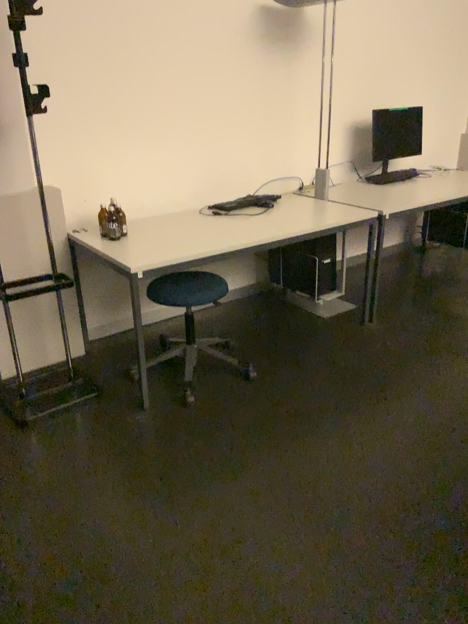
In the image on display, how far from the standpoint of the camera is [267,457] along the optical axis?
224 cm

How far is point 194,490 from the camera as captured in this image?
2.07 metres

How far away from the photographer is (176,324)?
3.31 meters

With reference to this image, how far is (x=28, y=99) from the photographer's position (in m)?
2.49

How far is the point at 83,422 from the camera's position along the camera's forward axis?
8.14 ft

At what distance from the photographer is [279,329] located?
336 centimetres

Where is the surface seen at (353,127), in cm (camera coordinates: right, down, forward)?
(92, -143, 414)

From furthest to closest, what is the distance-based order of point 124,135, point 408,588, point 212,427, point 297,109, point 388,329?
point 297,109 → point 388,329 → point 124,135 → point 212,427 → point 408,588

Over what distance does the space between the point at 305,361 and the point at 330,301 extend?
0.72 m

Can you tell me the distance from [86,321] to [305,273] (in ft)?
4.82

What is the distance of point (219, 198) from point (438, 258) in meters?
2.05

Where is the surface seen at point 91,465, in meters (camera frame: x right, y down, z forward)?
(-0.59, 0.63, 2.21)

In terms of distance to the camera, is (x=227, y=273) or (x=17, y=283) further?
(x=227, y=273)

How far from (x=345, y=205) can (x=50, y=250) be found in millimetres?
1770

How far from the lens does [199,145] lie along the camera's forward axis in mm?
3362

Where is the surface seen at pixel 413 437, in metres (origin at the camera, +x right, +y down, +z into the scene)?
(0.78, 0.54, 2.34)

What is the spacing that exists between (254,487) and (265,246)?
1.20 metres

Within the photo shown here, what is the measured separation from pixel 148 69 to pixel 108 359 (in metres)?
1.65

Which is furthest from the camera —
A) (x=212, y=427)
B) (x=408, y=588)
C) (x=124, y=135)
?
(x=124, y=135)

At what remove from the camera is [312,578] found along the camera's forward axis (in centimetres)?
169

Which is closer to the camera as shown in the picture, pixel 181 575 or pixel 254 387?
pixel 181 575

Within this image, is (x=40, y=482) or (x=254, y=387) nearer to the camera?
(x=40, y=482)

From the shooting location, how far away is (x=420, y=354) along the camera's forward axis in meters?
3.03
